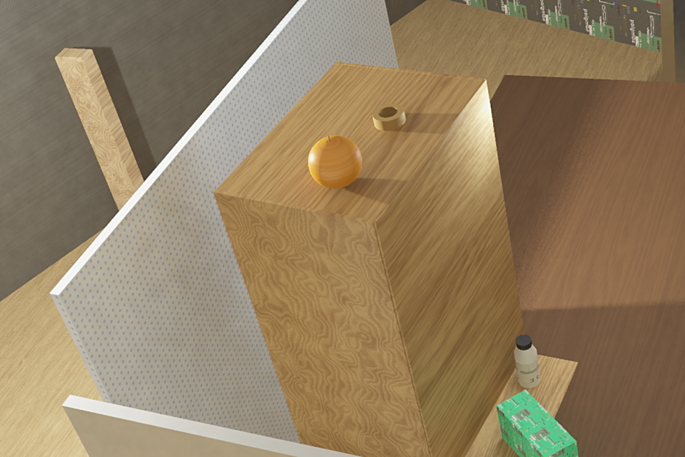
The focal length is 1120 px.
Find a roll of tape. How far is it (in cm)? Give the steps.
Pixel: (389, 121)
Endpoints: (374, 120), (404, 113)
Apparent span = sqrt((404 - 374)^2 + (120 - 113)^2) = 31 px
Actual span ≈ 5.0 cm
Depth = focal length * actual span / apparent span = 1120 * 5.0 / 31 = 180.6 cm
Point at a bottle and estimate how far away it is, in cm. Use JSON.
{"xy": [526, 362], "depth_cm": 214.5}
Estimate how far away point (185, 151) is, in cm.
231.6
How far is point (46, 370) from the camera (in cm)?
385.8
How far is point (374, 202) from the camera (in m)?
1.681
